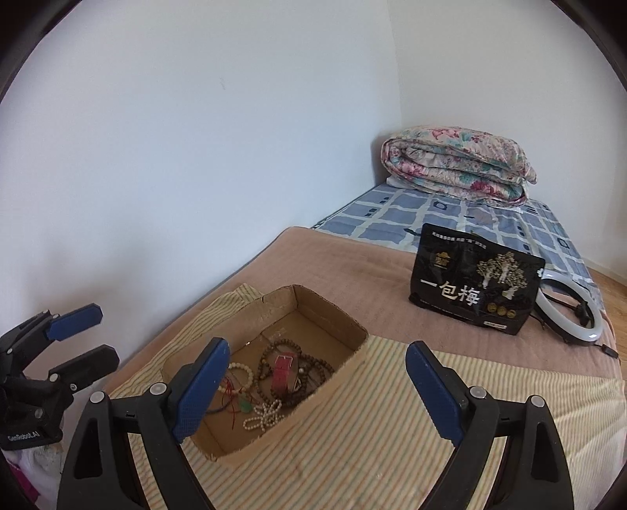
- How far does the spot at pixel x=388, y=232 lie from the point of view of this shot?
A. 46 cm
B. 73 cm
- B
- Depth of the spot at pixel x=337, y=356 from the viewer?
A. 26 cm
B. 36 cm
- B
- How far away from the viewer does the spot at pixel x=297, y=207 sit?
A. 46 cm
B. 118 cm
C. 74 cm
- C
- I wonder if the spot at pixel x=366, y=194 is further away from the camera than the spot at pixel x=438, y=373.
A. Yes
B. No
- A
